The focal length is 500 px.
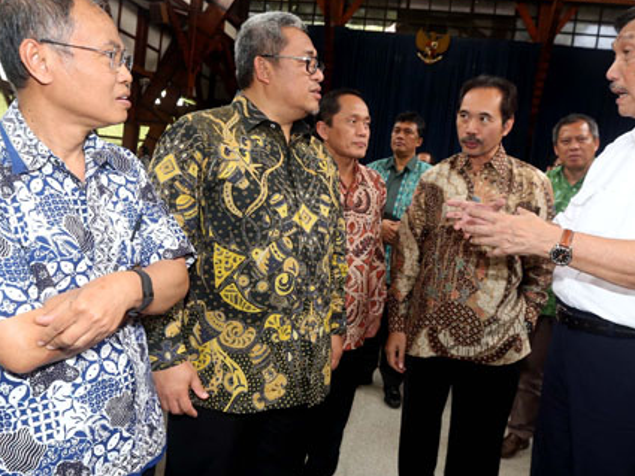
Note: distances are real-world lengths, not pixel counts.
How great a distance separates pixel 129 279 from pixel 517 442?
259 centimetres

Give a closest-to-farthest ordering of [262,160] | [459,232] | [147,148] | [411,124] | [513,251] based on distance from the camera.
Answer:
1. [513,251]
2. [262,160]
3. [459,232]
4. [411,124]
5. [147,148]

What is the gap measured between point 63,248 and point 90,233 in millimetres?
71

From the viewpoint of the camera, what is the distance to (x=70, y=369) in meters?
0.92

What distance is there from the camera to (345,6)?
12125 mm

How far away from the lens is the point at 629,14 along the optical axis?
1288mm

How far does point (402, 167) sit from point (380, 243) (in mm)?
1328

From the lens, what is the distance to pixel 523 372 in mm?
2904

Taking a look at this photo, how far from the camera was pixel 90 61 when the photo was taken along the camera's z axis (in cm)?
97

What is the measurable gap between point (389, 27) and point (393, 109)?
79.1 inches

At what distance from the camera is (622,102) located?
1292mm

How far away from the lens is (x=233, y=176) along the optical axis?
1.32 metres

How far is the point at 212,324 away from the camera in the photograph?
1344 mm

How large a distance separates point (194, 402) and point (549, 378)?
0.98 meters

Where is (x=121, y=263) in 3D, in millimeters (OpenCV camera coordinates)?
(-389, 49, 1035)

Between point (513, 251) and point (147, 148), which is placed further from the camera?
point (147, 148)

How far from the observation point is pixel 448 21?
38.8 feet

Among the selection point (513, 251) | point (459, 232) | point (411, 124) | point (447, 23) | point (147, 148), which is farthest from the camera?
point (447, 23)

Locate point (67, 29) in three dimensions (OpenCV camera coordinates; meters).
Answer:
(-0.46, -0.39, 0.95)

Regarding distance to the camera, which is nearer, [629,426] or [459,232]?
[629,426]

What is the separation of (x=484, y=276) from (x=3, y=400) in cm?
144

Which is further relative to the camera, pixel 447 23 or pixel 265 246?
pixel 447 23

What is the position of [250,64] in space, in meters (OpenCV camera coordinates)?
(-0.20, -0.52, 1.51)
